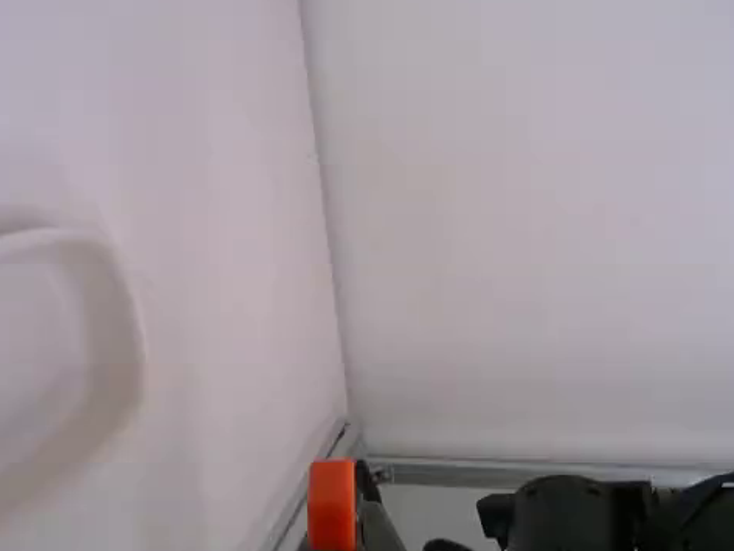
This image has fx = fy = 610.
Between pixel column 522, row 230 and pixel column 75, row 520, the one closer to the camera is pixel column 75, row 520.
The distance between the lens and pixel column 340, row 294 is 96.3 centimeters.
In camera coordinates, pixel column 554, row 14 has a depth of 80.1 centimeters.
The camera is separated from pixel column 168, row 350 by 50.4 centimeters.
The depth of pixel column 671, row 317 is 86.0 centimeters.
